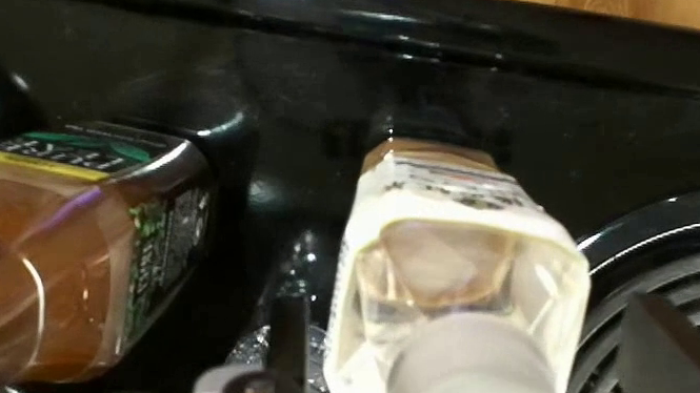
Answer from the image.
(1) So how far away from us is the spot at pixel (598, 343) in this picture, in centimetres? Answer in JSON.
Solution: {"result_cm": 34.7}
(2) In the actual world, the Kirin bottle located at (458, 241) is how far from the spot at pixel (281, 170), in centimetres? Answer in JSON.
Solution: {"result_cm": 17.7}
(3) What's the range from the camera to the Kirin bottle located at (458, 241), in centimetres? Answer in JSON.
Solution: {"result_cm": 18.2}
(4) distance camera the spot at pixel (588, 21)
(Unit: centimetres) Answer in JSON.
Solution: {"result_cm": 32.9}
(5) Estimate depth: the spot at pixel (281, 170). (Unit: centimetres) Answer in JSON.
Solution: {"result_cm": 34.9}
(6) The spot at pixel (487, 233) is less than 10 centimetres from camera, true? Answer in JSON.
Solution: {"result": false}
